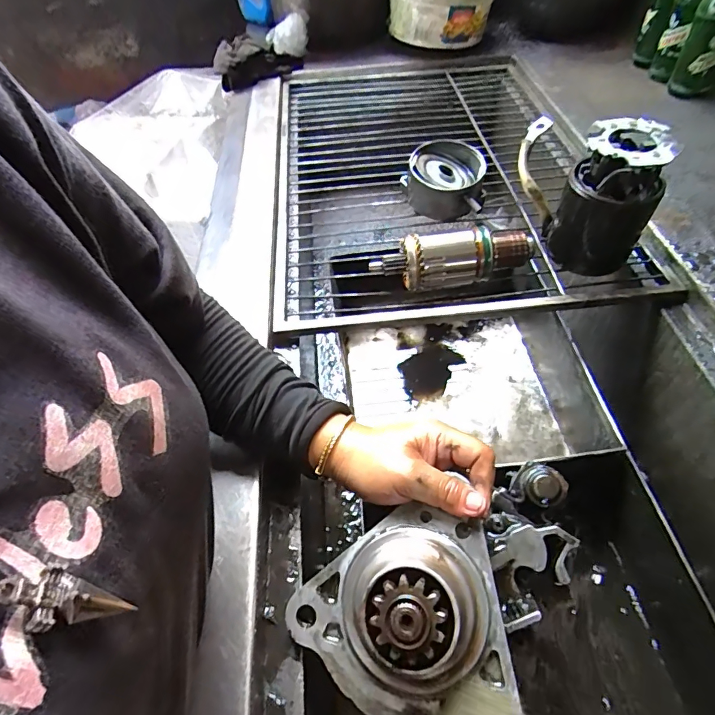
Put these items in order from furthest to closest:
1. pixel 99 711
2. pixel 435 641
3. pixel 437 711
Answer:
pixel 437 711, pixel 435 641, pixel 99 711

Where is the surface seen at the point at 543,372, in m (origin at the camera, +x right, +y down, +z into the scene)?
(0.257, 0.020, 0.615)

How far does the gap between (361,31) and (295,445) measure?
2.954ft

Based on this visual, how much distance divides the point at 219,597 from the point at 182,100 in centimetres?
130.3

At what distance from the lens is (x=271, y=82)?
81.3 cm

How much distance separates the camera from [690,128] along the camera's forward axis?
2.062 feet

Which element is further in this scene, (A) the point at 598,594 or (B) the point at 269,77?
(B) the point at 269,77

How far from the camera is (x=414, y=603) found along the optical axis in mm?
243

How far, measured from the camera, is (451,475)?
30.7cm

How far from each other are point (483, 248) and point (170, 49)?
1475 millimetres

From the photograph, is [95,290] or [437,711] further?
[437,711]

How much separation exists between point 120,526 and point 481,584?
217 mm

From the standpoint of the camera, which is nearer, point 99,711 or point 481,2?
point 99,711

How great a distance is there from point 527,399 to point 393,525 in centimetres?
36.1

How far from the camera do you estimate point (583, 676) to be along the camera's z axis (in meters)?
0.412

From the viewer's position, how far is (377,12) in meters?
0.853

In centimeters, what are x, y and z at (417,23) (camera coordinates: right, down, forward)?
(10.8, -60.3, 79.9)

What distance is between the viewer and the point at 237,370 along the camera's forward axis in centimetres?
33.7

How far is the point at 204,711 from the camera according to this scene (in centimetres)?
26.6

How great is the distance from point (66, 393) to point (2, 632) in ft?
0.238

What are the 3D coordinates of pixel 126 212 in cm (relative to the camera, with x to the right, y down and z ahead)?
(-12.6, -7.9, 24.4)

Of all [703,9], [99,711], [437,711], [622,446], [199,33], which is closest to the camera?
[99,711]

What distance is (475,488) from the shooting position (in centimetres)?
30.1
